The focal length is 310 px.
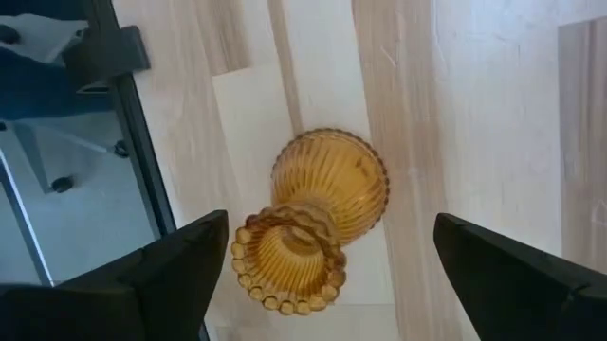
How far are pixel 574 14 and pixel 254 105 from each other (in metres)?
0.144

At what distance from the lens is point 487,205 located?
0.486 ft

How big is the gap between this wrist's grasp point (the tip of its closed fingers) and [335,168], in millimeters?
40

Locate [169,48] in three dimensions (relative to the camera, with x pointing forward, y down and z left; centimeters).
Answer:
(16.6, -6.7, 7.3)

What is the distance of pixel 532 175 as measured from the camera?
14.1 centimetres

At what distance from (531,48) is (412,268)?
0.117 metres

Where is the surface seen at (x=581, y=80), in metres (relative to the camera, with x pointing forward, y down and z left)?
(0.125, -0.037, -0.115)

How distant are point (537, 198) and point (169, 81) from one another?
19.7 cm

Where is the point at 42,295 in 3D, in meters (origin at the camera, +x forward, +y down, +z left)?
(0.040, 0.017, 0.035)

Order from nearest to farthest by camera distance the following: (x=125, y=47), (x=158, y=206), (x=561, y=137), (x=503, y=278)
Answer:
(x=503, y=278), (x=561, y=137), (x=125, y=47), (x=158, y=206)

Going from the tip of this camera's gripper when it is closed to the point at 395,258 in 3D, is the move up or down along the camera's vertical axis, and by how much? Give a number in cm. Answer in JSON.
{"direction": "down", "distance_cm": 2.9}

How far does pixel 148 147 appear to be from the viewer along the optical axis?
185 millimetres

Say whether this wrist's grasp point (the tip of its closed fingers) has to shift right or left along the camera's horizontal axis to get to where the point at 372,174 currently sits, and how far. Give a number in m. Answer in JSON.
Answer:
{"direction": "right", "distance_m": 0.023}

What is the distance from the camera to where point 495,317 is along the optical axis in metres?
0.077

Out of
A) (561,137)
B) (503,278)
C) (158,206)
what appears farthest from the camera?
(158,206)

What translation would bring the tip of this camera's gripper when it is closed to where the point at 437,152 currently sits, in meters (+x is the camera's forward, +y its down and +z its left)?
(0.038, -0.028, -0.054)

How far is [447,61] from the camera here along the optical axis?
13.8 cm

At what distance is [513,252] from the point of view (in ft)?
0.236

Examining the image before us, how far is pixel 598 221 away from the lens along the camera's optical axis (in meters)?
0.135

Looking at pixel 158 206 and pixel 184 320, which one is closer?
pixel 184 320

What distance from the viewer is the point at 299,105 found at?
16.0 cm

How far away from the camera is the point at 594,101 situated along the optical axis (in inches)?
4.92

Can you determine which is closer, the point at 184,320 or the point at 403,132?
the point at 184,320

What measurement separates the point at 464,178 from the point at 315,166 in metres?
0.072

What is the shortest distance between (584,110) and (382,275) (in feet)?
0.391

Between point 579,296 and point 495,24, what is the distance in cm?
11.9

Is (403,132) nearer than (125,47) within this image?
Yes
